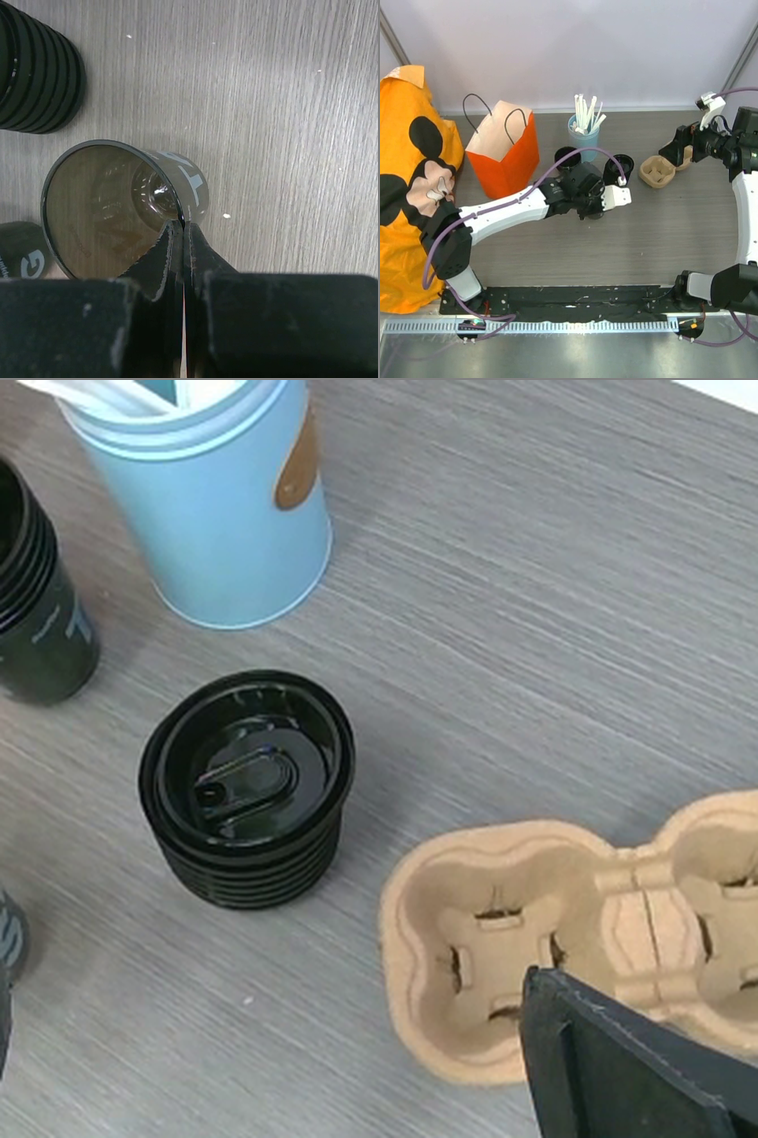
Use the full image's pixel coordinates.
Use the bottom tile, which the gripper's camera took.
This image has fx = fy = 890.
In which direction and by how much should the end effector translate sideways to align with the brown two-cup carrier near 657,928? 0.155 m to the right
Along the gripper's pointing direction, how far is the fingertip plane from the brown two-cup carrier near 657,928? 0.130 m
